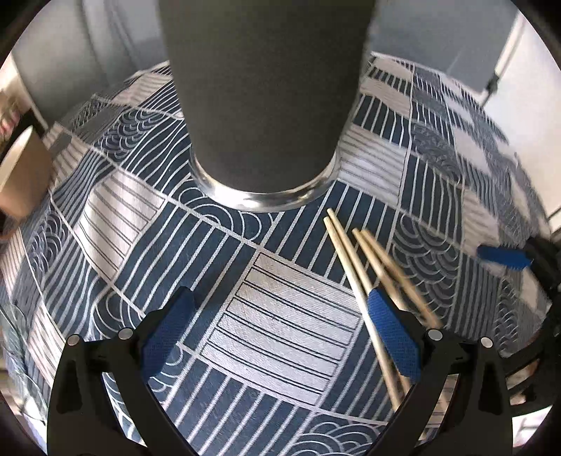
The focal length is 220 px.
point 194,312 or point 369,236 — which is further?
point 369,236

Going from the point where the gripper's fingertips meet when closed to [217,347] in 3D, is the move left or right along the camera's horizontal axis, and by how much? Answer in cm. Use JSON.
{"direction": "left", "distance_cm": 3.4}

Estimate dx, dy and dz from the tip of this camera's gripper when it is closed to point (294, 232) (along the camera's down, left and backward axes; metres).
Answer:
(-0.032, -0.010, -0.004)

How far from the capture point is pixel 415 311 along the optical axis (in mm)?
116

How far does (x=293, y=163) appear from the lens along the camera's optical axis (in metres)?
0.112

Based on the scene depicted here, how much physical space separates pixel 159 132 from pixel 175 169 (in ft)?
0.190

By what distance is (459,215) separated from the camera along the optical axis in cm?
15.2

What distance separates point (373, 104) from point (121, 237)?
0.927 ft

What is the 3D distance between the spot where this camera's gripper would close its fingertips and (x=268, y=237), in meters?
0.030

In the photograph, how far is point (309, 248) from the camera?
13.1cm

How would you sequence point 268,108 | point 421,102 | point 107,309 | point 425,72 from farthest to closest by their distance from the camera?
point 425,72
point 421,102
point 107,309
point 268,108

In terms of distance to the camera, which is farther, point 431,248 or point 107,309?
point 431,248

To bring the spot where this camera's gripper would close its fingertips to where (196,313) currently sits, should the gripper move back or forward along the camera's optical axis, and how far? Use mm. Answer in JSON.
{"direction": "back", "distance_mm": 21}

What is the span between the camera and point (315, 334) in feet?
0.360

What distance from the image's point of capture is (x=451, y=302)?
0.119 metres

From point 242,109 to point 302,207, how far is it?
0.079 m

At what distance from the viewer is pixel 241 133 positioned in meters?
0.089

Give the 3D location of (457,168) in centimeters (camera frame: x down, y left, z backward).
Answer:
(-6.8, -20.5, -17.9)

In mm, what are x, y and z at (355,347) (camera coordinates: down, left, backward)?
(70, -45, -107)

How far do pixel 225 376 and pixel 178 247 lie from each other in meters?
0.083

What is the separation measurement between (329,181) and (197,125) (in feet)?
0.323

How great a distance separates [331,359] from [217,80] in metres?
0.145

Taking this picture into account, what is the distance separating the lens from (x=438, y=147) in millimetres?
188

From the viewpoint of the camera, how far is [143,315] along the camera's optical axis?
0.105m

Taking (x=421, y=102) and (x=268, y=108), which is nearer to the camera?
(x=268, y=108)

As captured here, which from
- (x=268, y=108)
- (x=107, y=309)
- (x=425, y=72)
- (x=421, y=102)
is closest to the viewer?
(x=268, y=108)

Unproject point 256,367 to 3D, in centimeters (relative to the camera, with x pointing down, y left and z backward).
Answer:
(7.6, 1.2, -10.0)
